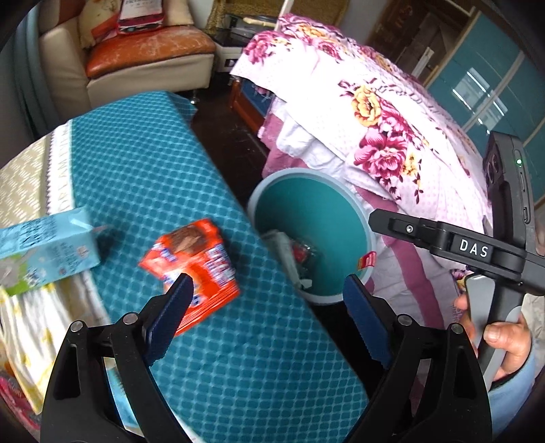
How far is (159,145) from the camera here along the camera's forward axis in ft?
0.796

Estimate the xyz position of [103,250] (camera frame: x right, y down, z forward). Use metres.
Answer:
(-0.167, 0.029, 0.166)

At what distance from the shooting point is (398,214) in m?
0.132

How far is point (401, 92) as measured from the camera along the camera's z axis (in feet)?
1.456

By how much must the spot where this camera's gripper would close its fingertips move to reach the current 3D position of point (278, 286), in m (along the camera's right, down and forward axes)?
(0.012, 0.030, 0.074)

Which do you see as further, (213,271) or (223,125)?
(223,125)

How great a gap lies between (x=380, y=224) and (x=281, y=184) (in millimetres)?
236

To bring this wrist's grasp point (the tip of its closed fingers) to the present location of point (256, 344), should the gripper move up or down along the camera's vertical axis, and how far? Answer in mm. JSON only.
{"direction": "down", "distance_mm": 80}

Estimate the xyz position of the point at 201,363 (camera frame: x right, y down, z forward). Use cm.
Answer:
(-5.8, 12.7, 15.0)

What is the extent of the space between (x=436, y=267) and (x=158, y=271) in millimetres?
476

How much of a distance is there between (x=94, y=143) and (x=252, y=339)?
330mm

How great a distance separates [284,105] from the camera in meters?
0.517

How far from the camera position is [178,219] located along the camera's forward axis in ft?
0.680

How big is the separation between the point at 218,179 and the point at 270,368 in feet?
0.706

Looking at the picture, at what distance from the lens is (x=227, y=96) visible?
45.72 inches

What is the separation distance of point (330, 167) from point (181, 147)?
363 mm

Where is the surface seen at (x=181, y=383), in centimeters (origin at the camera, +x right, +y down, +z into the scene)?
(-7.6, 14.4, 13.4)

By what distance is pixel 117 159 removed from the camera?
0.214 m

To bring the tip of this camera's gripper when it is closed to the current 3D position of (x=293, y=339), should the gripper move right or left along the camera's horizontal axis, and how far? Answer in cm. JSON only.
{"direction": "right", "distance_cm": 2.6}

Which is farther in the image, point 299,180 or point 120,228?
point 299,180

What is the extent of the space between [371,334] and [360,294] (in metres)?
0.022

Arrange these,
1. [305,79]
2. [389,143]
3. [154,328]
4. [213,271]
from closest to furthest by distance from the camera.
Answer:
[154,328], [213,271], [389,143], [305,79]

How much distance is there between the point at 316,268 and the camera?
0.478 m

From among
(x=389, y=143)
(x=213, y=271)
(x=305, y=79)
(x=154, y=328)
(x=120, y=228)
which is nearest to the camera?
(x=154, y=328)

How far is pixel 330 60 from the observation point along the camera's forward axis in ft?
1.375

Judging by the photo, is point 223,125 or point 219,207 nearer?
point 219,207

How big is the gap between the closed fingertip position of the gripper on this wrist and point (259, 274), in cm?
7.7
